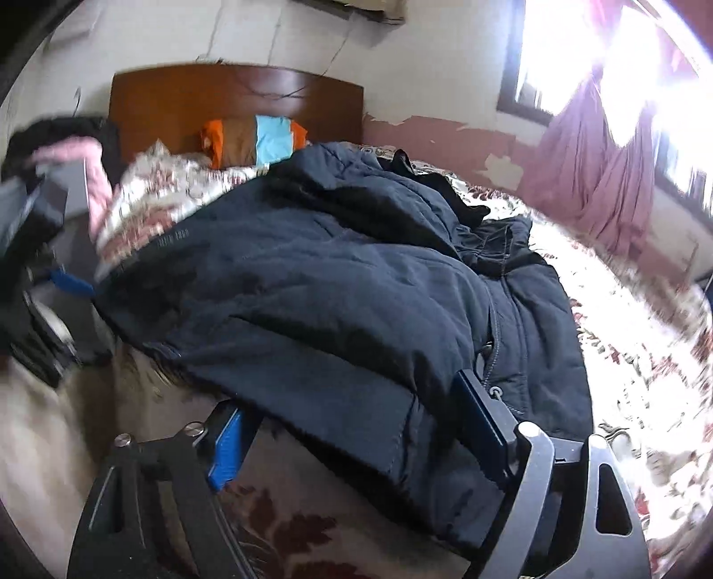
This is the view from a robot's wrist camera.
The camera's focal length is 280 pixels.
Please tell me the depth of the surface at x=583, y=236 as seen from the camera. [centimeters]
Roughly 88.3 cm
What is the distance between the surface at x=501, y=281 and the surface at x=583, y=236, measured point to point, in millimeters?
Roughly 1044 mm
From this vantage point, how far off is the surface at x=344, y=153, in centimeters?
Roughly 46.3 cm
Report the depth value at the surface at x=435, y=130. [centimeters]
Roughly 123.4 cm
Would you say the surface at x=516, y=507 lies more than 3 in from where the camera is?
No
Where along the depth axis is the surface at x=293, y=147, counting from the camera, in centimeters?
Roughly 115.7 cm
